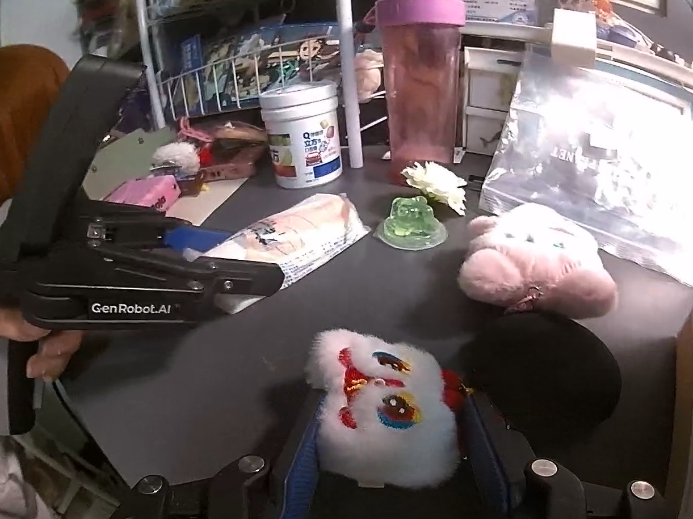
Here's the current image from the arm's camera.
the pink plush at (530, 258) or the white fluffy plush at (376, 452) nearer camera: the white fluffy plush
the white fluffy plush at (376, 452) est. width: 1.6 in
